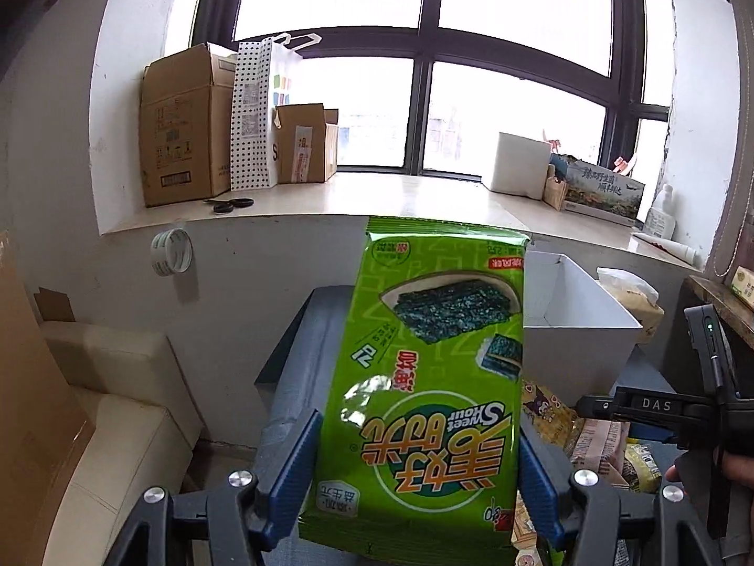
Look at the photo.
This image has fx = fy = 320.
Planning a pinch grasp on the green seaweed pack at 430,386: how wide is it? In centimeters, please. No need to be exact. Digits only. 7
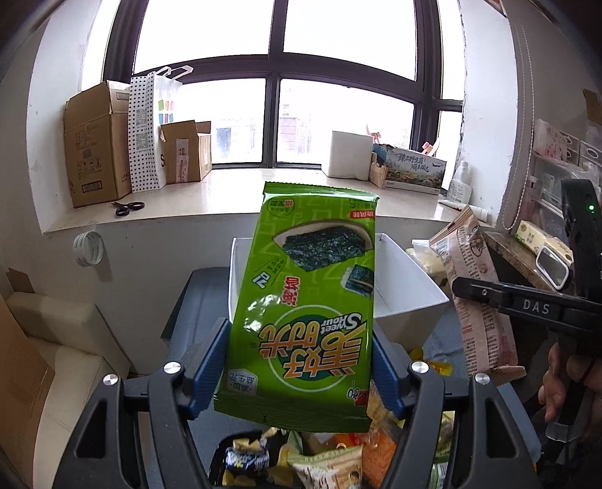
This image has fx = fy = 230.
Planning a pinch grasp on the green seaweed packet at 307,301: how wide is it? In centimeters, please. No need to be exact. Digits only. 7
